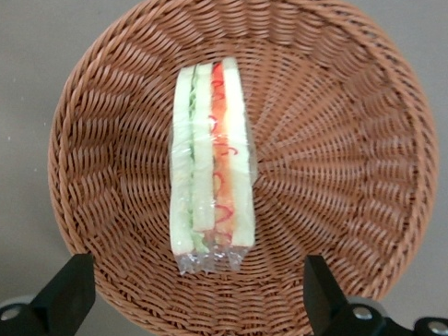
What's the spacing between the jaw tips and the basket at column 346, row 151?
Approximately 0.186 m.
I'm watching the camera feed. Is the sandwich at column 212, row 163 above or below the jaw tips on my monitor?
Above.
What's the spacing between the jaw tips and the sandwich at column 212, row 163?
Approximately 0.073 m.
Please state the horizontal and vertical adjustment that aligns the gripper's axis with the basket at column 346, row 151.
Right: 0.113 m, up: 0.024 m.
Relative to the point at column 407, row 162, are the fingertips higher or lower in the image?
Lower.
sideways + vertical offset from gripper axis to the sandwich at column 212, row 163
Right: 0.003 m, up: 0.031 m.
